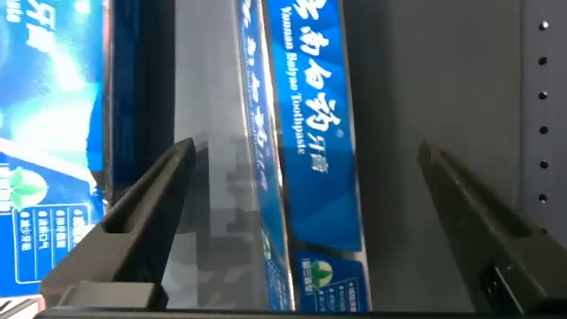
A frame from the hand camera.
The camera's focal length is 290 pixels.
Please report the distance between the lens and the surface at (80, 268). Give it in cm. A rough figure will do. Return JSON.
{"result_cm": 7}

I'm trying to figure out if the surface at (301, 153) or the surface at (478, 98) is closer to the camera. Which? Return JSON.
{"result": "surface at (301, 153)"}

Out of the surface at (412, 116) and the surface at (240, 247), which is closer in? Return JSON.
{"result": "surface at (240, 247)"}

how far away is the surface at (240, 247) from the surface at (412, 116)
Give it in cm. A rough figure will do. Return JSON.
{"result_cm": 14}

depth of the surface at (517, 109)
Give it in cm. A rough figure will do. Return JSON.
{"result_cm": 20}

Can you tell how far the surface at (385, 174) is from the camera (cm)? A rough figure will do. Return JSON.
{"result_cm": 19}

